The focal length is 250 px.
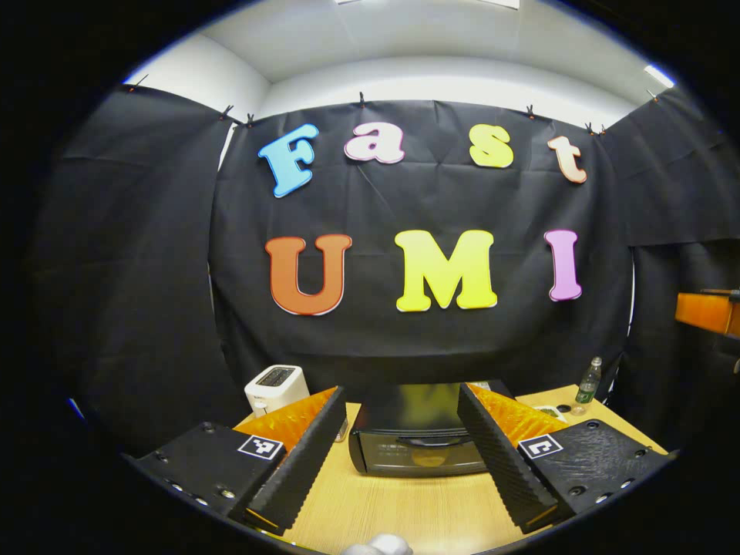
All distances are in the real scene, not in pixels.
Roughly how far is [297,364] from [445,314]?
525 mm

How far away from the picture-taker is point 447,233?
731mm

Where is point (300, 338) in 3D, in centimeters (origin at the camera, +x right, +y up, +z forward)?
(-23.2, -22.0, 76.1)

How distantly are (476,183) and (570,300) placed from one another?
572mm

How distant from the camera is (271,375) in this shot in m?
0.60

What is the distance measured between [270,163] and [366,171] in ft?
1.27

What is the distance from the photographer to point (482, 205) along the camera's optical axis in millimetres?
714

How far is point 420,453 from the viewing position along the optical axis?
31.4 centimetres

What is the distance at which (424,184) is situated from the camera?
0.73 meters

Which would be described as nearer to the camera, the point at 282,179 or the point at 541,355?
the point at 541,355

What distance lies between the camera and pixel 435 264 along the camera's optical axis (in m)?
0.72

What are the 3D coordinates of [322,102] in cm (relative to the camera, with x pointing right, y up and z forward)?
(-24.8, 86.8, 81.0)

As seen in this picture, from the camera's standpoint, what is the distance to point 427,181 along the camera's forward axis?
2.400ft

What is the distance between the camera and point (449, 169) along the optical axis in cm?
72.0

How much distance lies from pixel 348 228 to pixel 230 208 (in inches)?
18.86

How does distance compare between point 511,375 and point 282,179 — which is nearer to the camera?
point 511,375

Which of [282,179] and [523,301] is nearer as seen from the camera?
[523,301]

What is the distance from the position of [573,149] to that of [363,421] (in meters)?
1.25

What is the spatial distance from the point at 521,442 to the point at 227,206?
3.337ft

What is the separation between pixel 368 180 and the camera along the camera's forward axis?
2.473 ft

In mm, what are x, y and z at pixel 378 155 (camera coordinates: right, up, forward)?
(13, 482, 760)
